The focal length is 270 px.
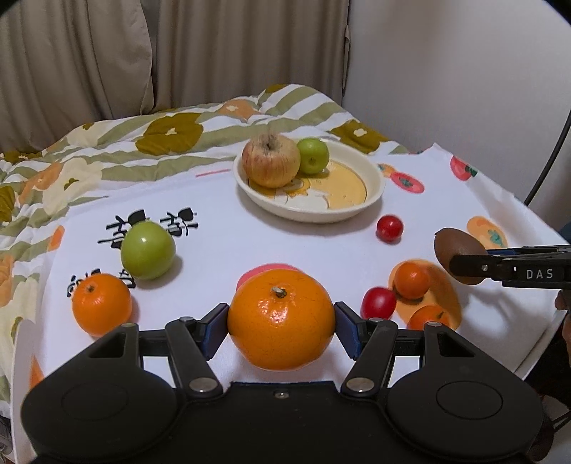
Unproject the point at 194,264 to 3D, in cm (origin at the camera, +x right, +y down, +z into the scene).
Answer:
(-8.8, 1.7, 26.0)

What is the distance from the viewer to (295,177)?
14.45 inches

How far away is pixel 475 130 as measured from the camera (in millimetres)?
695

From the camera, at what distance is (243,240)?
0.287m

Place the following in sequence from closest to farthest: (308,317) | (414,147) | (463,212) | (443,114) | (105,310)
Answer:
(308,317) → (105,310) → (463,212) → (443,114) → (414,147)

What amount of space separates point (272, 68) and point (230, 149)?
29.99 inches

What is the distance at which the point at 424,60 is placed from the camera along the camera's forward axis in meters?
0.766

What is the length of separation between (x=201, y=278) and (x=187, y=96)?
1.244 meters

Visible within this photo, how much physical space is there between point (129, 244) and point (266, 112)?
3.503ft

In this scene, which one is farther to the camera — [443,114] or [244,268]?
[443,114]

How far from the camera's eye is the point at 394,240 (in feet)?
0.983

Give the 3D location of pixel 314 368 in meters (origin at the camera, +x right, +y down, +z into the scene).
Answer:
(0.026, 0.095, 0.194)

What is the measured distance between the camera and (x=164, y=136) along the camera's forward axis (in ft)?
2.743

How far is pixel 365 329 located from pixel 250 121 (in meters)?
1.050

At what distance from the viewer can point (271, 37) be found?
1.047 metres

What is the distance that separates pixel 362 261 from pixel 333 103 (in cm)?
100.4

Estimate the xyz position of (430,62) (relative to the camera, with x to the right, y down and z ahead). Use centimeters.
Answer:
(59.8, -74.2, 74.5)

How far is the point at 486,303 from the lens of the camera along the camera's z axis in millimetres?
237

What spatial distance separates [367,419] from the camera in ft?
0.158

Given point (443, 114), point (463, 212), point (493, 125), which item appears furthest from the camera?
point (443, 114)

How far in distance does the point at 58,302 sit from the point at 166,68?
3.902ft

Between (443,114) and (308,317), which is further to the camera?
(443,114)
